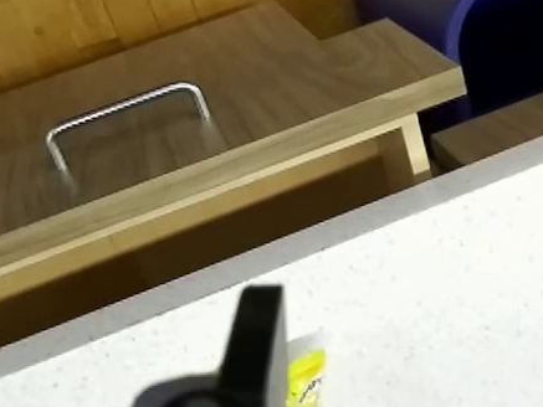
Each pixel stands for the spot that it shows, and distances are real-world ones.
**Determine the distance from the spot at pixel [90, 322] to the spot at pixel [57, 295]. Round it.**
Roughly 6 in.

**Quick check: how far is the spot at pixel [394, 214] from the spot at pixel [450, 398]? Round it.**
Roughly 6 in.

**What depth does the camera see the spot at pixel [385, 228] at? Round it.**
Roughly 22 in.

